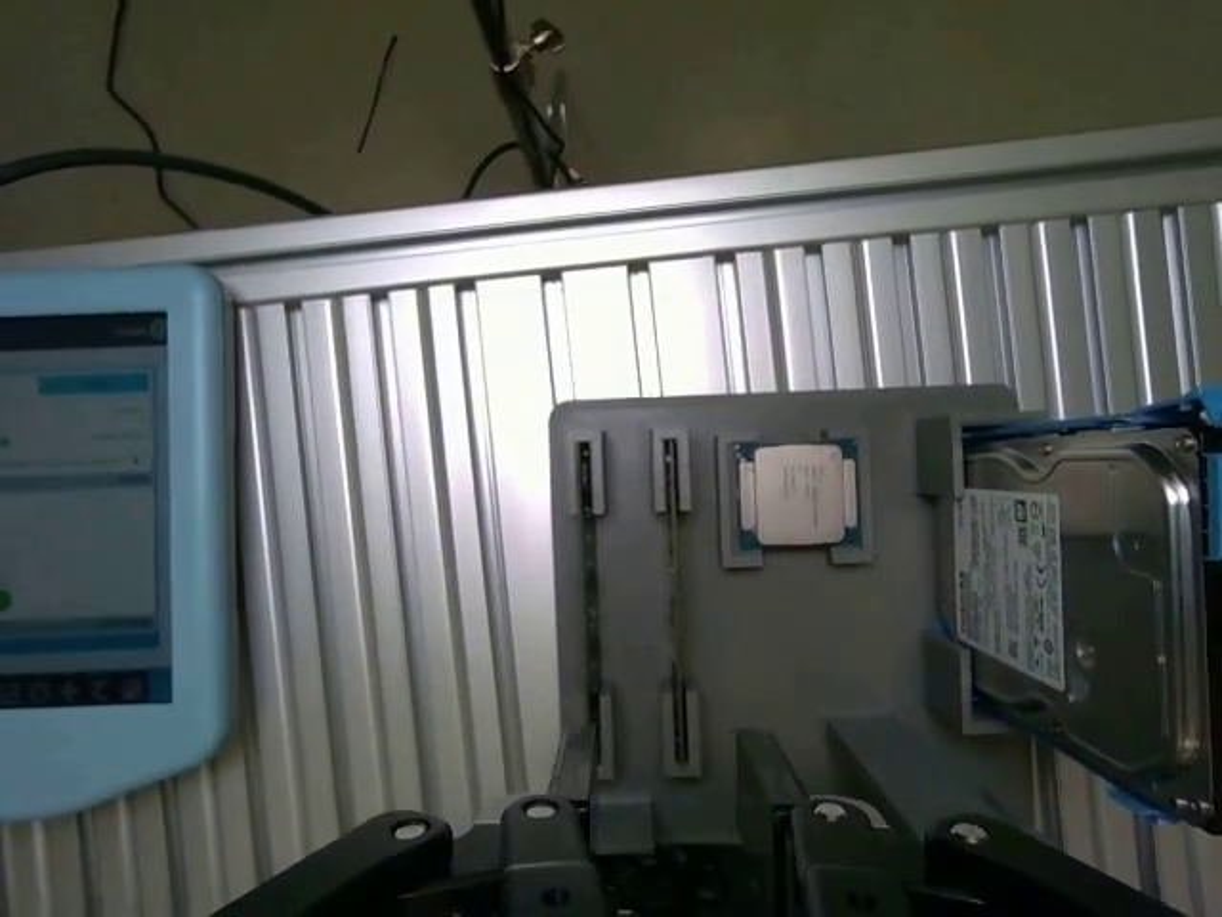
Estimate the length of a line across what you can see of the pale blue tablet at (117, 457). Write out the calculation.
Real span ≈ 21.8 cm
Endpoints: (117, 270), (117, 793)
Span in pixels = 793 − 270 = 523 px
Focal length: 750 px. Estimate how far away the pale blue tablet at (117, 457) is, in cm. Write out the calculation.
Distance = focal length × real span ÷ span in pixels = 750 × 21.8 ÷ 523 = 31.3 cm
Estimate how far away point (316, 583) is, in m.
0.345
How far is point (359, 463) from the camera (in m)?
0.344
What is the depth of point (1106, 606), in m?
0.210
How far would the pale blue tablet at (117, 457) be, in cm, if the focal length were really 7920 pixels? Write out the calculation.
Distance = focal length × real span ÷ span in pixels = 7920 × 21.8 ÷ 523 = 330.1 cm
